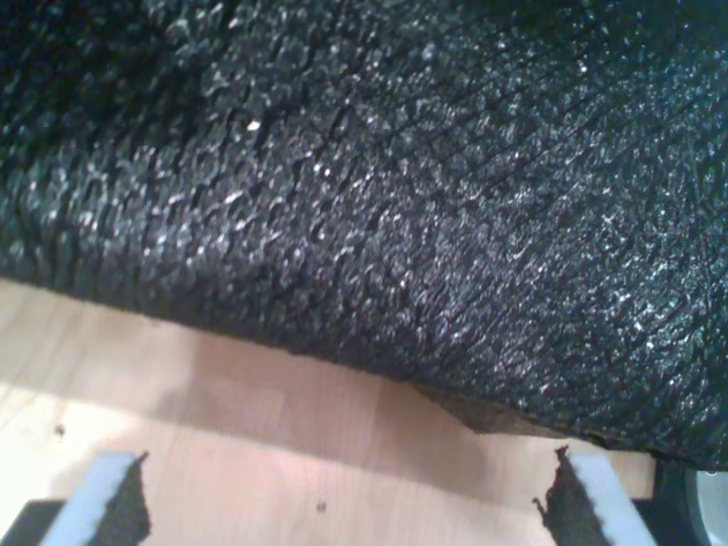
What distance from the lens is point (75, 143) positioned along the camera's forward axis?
0.22m

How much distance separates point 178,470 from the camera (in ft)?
0.97

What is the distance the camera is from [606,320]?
25.4 cm

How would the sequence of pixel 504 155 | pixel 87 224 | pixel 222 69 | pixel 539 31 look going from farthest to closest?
pixel 539 31 > pixel 504 155 > pixel 222 69 > pixel 87 224

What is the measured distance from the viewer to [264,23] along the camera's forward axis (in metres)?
0.25

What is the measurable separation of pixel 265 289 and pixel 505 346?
0.278 feet

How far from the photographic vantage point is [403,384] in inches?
12.98

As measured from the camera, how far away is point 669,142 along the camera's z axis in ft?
0.96

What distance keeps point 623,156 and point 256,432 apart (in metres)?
0.19

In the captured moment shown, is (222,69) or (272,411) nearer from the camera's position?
(222,69)

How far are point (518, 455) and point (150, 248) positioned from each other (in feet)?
0.69

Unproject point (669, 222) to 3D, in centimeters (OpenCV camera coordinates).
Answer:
(12.0, -2.0, 27.8)

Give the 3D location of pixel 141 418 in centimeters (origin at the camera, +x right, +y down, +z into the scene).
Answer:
(-9.3, 6.1, 29.5)

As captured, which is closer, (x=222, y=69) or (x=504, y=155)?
(x=222, y=69)

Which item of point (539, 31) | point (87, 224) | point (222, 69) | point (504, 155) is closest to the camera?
point (87, 224)

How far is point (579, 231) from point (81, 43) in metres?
0.18

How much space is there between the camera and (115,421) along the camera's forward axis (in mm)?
292

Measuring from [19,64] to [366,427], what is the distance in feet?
0.66

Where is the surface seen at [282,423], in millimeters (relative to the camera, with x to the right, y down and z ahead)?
(-36, 66, 311)

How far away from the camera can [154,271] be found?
0.21 meters

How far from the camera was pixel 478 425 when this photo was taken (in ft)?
1.05

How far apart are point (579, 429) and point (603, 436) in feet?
0.03
